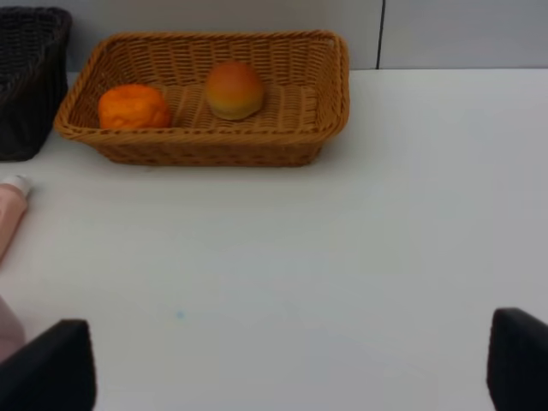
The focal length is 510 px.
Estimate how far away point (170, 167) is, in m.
0.56
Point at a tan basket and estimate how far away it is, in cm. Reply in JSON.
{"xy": [205, 147], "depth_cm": 51.0}
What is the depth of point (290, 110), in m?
0.59
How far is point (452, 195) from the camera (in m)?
0.50
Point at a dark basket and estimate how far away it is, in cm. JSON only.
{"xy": [30, 77], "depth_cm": 52.3}
